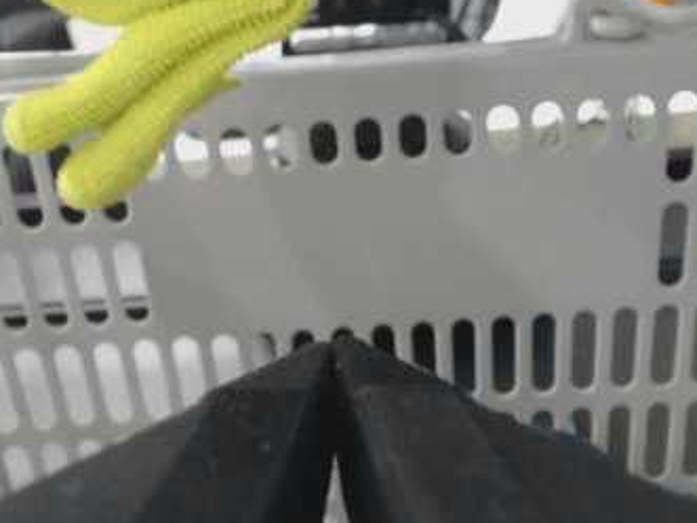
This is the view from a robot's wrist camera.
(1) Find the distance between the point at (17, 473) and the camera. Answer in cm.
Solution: The distance from the camera to the point at (17, 473) is 48.2 centimetres.
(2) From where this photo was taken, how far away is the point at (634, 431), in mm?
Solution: The point at (634, 431) sits 473 millimetres from the camera.
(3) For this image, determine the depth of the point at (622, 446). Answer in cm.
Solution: The point at (622, 446) appears at a camera distance of 46.9 centimetres.
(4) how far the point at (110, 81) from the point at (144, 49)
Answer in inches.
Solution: The direct distance between the point at (110, 81) and the point at (144, 49) works out to 0.4 inches.
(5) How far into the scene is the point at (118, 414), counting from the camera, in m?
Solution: The distance between the lens and the point at (118, 414) is 0.463 metres.
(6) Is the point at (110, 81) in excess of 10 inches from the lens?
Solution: Yes
